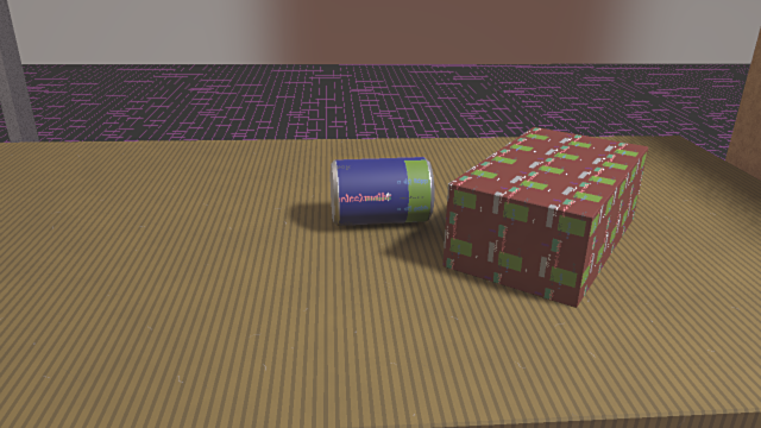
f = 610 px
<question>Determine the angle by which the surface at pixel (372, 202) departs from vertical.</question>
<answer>roughly 3°</answer>
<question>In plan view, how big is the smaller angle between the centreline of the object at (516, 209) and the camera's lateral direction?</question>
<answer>roughly 57°</answer>
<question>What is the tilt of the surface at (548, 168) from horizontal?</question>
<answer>roughly 0°</answer>
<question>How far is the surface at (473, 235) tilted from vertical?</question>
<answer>roughly 0°</answer>
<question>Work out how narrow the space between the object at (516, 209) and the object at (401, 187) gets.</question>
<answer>roughly 48 mm</answer>
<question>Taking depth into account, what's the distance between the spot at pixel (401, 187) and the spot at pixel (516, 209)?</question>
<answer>roughly 153 mm</answer>
